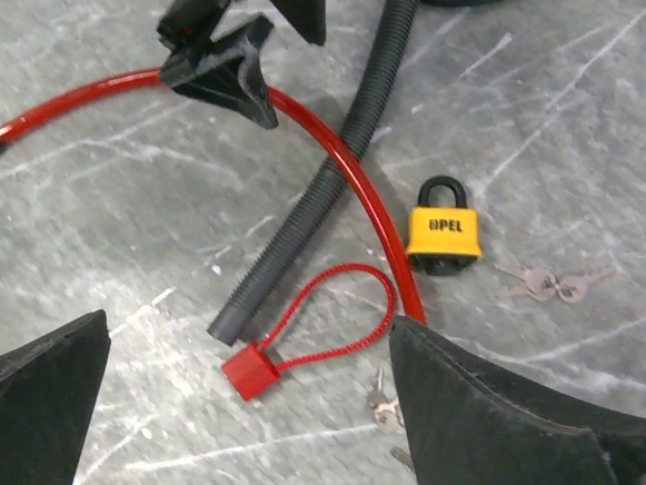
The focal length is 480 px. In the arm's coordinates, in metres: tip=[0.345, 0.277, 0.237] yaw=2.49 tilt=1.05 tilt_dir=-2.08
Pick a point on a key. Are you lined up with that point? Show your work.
Key: pixel (573, 286)
Spot straight below the gripper: (329, 337)
Offset right in the image ≈ 0.169 m
Offset up in the image ≈ 0.034 m
Image right, in the arm's axes = (cos(yaw), sin(yaw)) = (cos(2.49), sin(2.49)) = (-0.795, 0.606)
Image up, in the arm's axes = (-sin(yaw), cos(yaw)) = (-0.606, -0.795)
Move = offset right · image right + offset up · image up = 0.169 · (-0.795, 0.606) + 0.034 · (-0.606, -0.795) = (-0.155, 0.075) m
Goal = tip + move = (0.345, 0.277) + (-0.155, 0.075) = (0.190, 0.352) m
Length of the move = √((-0.155)² + 0.075²) = 0.172 m
Lined up (within 0.02 m)? 0.172 ≥ 0.02, so no
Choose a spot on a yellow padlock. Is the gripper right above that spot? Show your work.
Yellow padlock: pixel (445, 249)
Spot straight below the gripper: (329, 337)
Offset right in the image ≈ 0.083 m
Offset up in the image ≈ 0.058 m
Image right, in the arm's axes = (cos(yaw), sin(yaw)) = (cos(2.49), sin(2.49)) = (-0.795, 0.606)
Image up, in the arm's axes = (-sin(yaw), cos(yaw)) = (-0.606, -0.795)
Move = offset right · image right + offset up · image up = 0.083 · (-0.795, 0.606) + 0.058 · (-0.606, -0.795) = (-0.101, 0.004) m
Goal = tip + move = (0.345, 0.277) + (-0.101, 0.004) = (0.244, 0.281) m
Length of the move = √((-0.101)² + 0.004²) = 0.101 m
Lined up (within 0.02 m)? 0.101 ≥ 0.02, so no
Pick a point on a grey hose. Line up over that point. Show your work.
Grey hose: pixel (297, 230)
Spot straight below the gripper: (329, 337)
Offset right in the image ≈ -0.019 m
Offset up in the image ≈ 0.078 m
Image right, in the arm's axes = (cos(yaw), sin(yaw)) = (cos(2.49), sin(2.49)) = (-0.795, 0.606)
Image up, in the arm's axes = (-sin(yaw), cos(yaw)) = (-0.606, -0.795)
Move = offset right · image right + offset up · image up = -0.019 · (-0.795, 0.606) + 0.078 · (-0.606, -0.795) = (-0.032, -0.074) m
Goal = tip + move = (0.345, 0.277) + (-0.032, -0.074) = (0.313, 0.203) m
Length of the move = √((-0.032)² + (-0.074)²) = 0.081 m
Lined up to begin with (within 0.02 m)? 0.081 ≥ 0.02, so no
